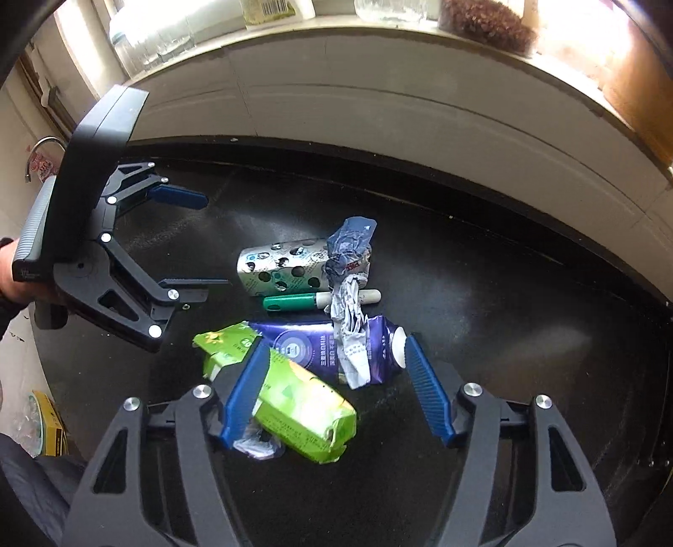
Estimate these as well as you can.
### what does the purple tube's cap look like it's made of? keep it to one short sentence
the cap looks like it's made of white plastic.

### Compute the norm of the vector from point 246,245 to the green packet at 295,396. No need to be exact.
7 inches

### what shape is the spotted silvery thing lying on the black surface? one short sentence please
it's a cylinder lying on its side.

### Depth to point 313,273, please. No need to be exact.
8 inches

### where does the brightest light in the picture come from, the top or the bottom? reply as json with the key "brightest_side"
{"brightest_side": "top"}

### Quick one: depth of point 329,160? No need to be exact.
10 inches

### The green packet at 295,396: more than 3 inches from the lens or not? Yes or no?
Yes

